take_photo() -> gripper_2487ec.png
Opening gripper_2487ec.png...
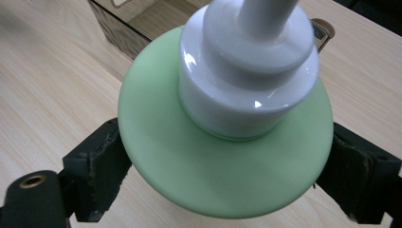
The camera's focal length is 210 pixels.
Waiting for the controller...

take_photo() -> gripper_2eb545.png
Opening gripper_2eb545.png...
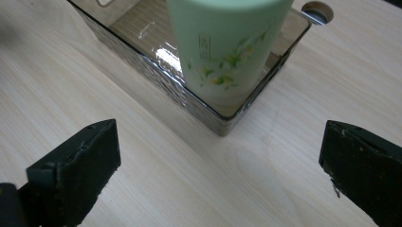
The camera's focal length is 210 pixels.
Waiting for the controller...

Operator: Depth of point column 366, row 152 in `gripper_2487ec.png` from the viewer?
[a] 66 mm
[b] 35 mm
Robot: a
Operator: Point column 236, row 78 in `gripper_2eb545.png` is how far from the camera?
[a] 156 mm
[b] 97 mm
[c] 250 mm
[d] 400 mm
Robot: a
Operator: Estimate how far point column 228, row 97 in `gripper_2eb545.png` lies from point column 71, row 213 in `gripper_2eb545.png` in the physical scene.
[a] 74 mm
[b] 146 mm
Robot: b
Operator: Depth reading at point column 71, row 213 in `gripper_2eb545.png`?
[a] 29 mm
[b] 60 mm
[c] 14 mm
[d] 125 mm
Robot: b
